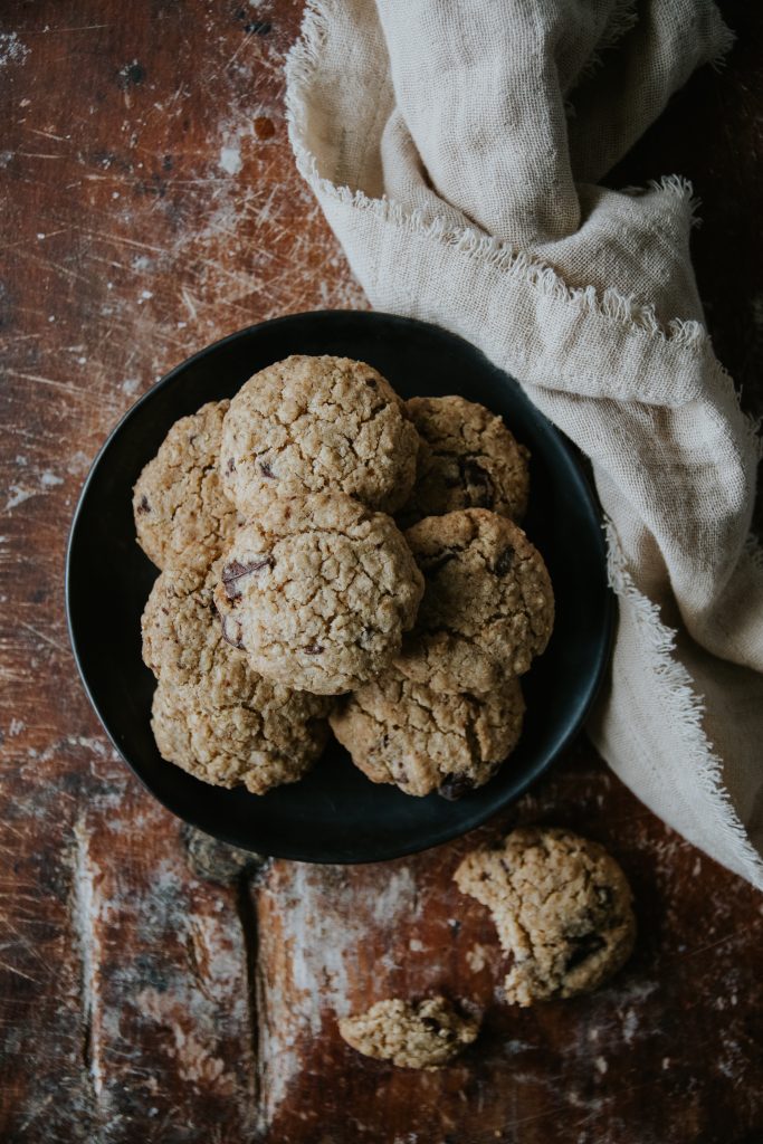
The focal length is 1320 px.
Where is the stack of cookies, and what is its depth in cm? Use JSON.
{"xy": [340, 582], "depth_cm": 42.0}
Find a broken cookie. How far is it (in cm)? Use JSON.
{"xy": [411, 1032], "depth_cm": 53.2}
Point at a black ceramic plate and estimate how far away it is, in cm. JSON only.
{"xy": [332, 782], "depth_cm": 51.0}
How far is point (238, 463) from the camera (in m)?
0.45
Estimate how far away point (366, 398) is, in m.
0.45
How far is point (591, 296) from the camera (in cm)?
46.9
